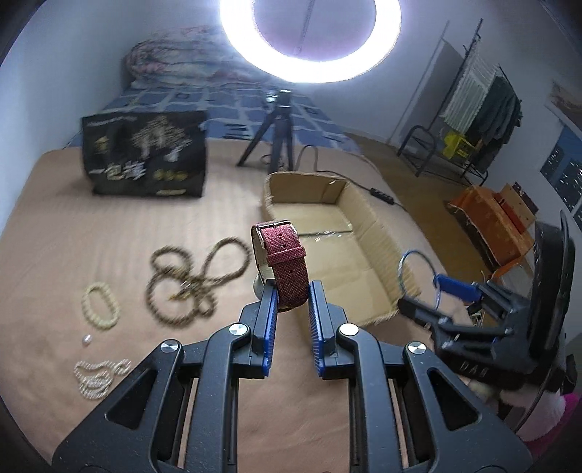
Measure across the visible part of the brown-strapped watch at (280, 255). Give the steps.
Physical size: about 4.9 cm
Edge pixels: (273, 221), (292, 308)
Apparent size = sqrt((292 - 273)^2 + (308 - 221)^2) = 89 px
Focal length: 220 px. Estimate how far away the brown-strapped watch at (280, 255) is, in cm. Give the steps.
Distance from the camera = focal length * physical size / apparent size = 220 * 4.9 / 89 = 12.1 cm
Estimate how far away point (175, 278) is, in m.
0.26
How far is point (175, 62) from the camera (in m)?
0.70
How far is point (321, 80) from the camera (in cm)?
29.3
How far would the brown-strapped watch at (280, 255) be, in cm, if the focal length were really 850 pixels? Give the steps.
Distance from the camera = focal length * physical size / apparent size = 850 * 4.9 / 89 = 46.8 cm
